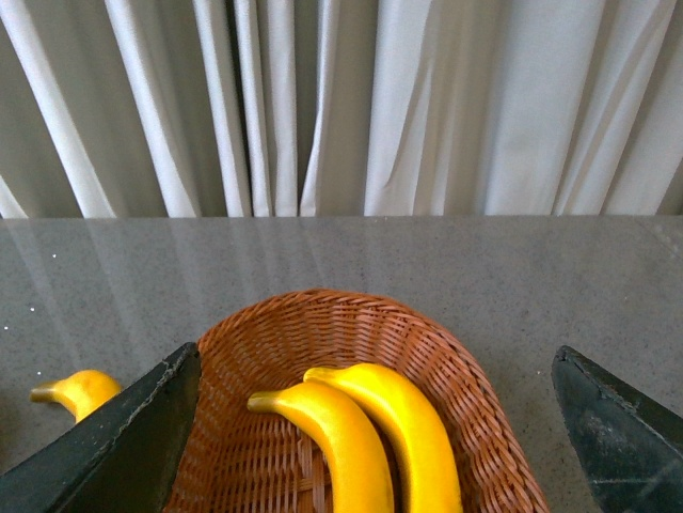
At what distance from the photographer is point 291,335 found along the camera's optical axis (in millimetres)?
390

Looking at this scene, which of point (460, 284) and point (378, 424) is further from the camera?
point (460, 284)

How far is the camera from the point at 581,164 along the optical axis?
1.935 ft

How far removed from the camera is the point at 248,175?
64.2 centimetres

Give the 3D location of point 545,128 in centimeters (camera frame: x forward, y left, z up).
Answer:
(56.5, -27.3, 17.8)

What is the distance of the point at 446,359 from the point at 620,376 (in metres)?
0.187

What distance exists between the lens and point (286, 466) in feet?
1.020

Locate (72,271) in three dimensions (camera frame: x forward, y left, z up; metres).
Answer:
(0.546, 0.350, -0.014)

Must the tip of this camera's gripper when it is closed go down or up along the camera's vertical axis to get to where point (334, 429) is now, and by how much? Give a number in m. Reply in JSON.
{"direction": "down", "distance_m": 0.091}

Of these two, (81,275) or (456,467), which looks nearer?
(456,467)

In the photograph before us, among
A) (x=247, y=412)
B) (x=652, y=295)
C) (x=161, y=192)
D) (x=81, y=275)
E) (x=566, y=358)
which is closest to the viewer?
(x=566, y=358)

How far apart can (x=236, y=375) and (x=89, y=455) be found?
1.016ft

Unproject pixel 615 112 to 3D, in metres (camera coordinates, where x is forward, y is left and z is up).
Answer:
(0.546, -0.355, 0.193)

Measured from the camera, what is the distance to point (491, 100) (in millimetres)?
572

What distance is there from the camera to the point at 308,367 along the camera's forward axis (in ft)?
1.284

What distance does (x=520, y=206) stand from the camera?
0.644m

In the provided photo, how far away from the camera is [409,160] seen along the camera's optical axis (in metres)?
0.595

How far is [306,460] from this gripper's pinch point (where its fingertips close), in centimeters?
24.9

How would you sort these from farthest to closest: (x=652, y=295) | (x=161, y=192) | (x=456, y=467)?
1. (x=161, y=192)
2. (x=652, y=295)
3. (x=456, y=467)

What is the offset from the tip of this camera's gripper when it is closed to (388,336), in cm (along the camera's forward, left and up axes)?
(27.7, -3.4, -4.4)

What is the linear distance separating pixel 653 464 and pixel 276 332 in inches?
13.17

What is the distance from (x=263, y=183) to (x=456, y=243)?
294 mm

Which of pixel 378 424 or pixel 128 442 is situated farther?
pixel 378 424

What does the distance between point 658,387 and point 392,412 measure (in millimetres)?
263

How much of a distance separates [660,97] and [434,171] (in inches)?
11.72

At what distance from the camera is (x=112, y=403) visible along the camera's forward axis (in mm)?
75

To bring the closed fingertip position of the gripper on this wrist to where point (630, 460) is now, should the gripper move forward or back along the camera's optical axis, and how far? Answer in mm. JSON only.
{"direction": "back", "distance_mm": 24}
